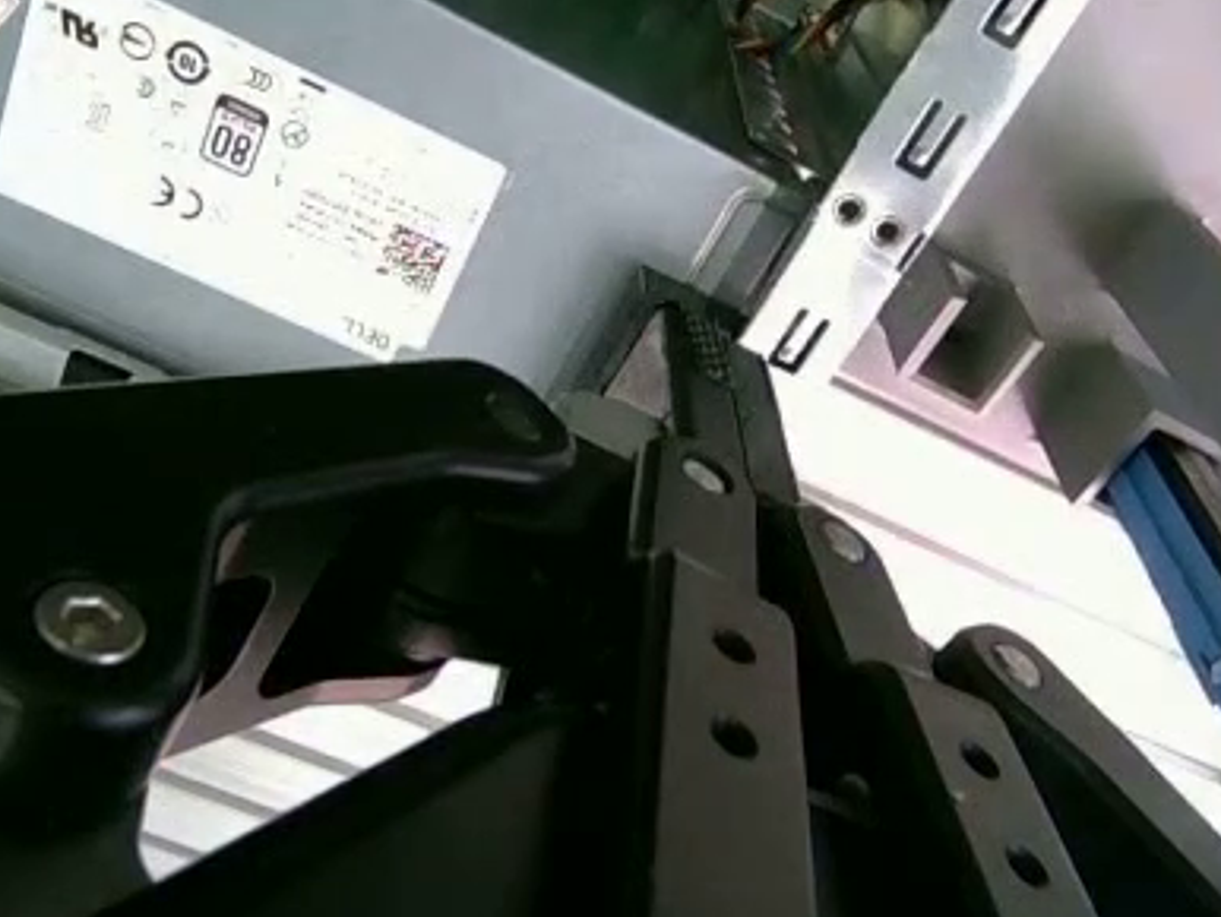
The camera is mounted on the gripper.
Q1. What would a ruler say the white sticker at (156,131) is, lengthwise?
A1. About 77 mm

